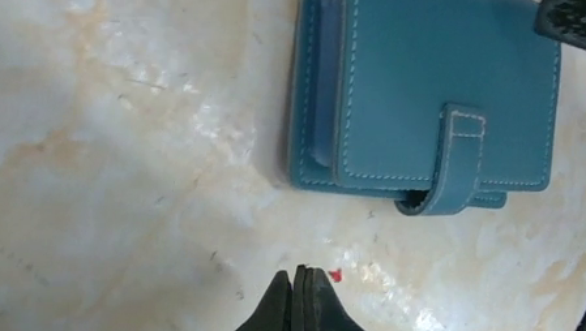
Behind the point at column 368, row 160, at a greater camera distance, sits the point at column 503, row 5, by 2.7 cm.
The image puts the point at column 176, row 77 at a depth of 15.3 cm.
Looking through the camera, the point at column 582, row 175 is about 26.9 cm away.
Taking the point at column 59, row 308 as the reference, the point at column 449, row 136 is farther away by 3.5 cm.
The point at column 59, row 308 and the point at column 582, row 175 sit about 23.9 cm from each other.
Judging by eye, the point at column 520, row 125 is 19.8 cm from the camera.
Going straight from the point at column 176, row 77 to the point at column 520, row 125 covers 12.0 cm.
